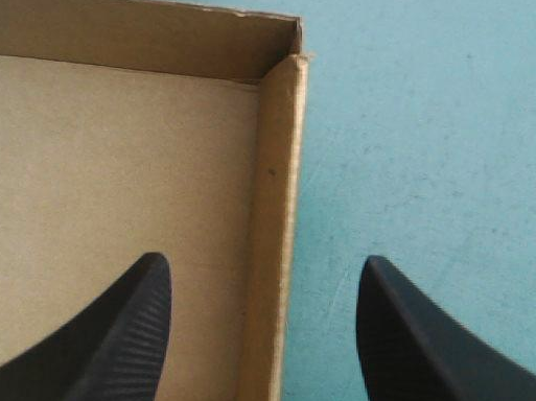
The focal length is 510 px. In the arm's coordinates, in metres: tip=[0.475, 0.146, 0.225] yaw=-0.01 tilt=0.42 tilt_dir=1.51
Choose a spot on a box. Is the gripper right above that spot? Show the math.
Box: pixel (106, 127)
Going straight down, the gripper lands at: (254, 237)
Offset right in the picture ≈ -0.075 m
Offset up in the picture ≈ 0.051 m
Picture right, in the arm's axes = (cos(yaw), sin(yaw)) = (cos(-0.01), sin(-0.01)) = (1.000, -0.010)
Picture up, in the arm's axes = (-sin(yaw), cos(yaw)) = (0.010, 1.000)
Move = offset right * picture right + offset up * picture up = -0.075 * (1.000, -0.010) + 0.051 * (0.010, 1.000) = (-0.074, 0.052) m
Target = tip + move = (0.475, 0.146) + (-0.074, 0.052) = (0.401, 0.198) m
Length of the move = sqrt((-0.074)^2 + 0.052^2) = 0.090 m
Lined up (within 0.02 m)? 0.090 >= 0.02, so no
